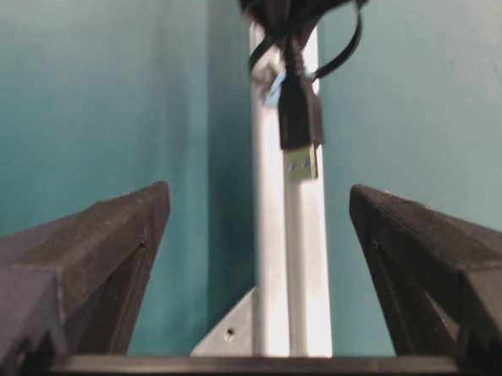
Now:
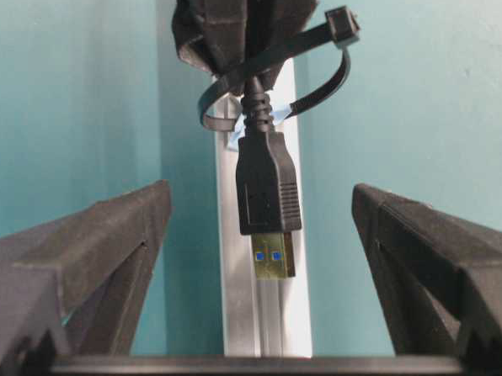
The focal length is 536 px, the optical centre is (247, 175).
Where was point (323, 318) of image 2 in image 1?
[335, 251]
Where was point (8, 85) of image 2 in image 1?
[90, 58]
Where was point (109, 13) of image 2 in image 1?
[170, 7]
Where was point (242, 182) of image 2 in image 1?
[282, 112]
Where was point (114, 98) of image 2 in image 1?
[172, 72]
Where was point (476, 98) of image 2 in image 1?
[462, 85]
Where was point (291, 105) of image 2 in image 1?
[316, 71]
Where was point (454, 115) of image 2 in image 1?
[444, 97]
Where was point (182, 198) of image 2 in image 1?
[224, 151]
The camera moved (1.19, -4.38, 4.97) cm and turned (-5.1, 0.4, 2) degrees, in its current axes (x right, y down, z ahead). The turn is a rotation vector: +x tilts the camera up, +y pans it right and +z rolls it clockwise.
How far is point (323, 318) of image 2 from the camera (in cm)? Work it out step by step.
In image 1: (335, 251)
Lens distortion: small
With the camera's turn undone = (335, 251) rotated by (5.1, -0.4, -2) degrees = (332, 200)
Parallax in y = 200 − 318 = -118 px
Pixels from centre = 200 − 175 = 25 px
Depth = (focal length × move down − pixels from centre × move ahead) ÷ parallax = (536 × (-4.38) − 25 × 4.97) ÷ (-118) = (-2347.68 − 124.25) ÷ (-118) = -2471.93 ÷ (-118) = 20.9 cm
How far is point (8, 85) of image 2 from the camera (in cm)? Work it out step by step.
In image 1: (90, 58)
Lens distortion: small
With the camera's turn undone = (90, 58) rotated by (5.1, -0.4, -2) degrees = (77, 12)
Parallax in y = 12 − 85 = -73 px
Pixels from centre = 12 − 175 = -163 px
Depth = (focal length × move down − pixels from centre × move ahead) ÷ parallax = (536 × (-4.38) − (-163) × 4.97) ÷ (-73) = (-2347.68 − (-810.11)) ÷ (-73) = -1537.57 ÷ (-73) = 21.1 cm
